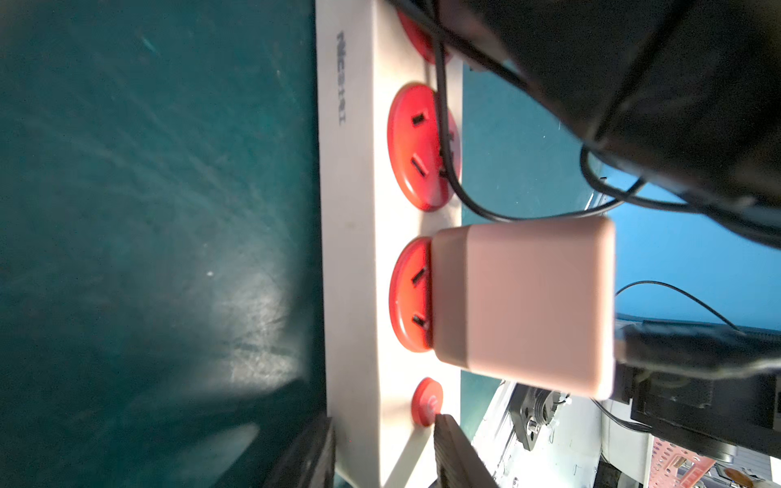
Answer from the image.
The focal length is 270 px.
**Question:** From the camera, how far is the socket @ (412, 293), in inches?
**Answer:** About 3.3in

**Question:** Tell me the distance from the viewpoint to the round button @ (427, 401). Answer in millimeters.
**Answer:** About 92mm

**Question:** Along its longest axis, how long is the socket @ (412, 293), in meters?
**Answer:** About 0.032m

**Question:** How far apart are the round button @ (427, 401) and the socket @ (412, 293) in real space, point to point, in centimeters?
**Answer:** About 3.6cm

